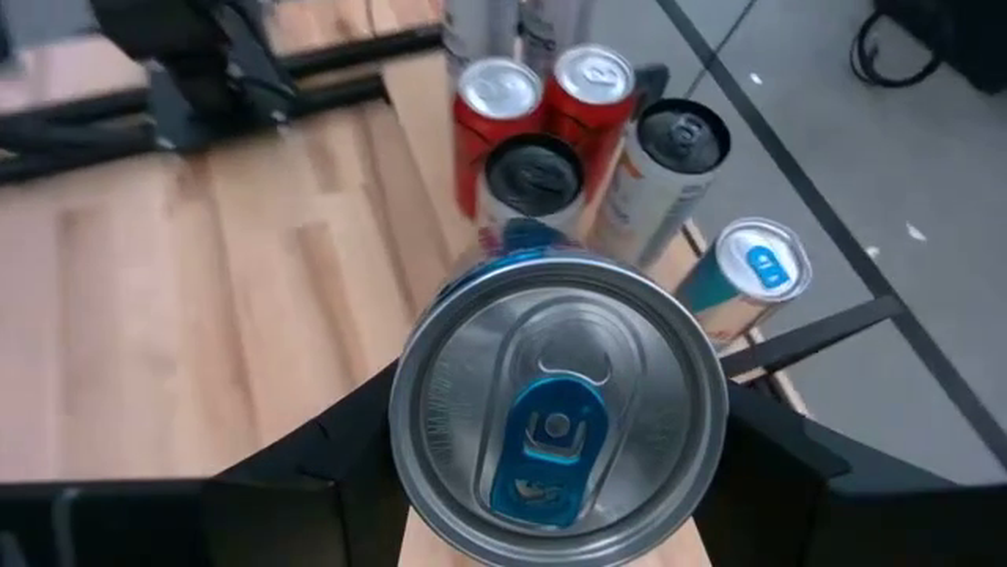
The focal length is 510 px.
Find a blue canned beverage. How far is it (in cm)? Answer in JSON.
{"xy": [557, 408], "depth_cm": 7.5}
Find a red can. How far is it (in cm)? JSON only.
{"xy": [497, 95], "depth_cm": 33.2}
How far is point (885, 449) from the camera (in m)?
1.261
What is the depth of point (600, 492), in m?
0.078
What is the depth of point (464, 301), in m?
0.073
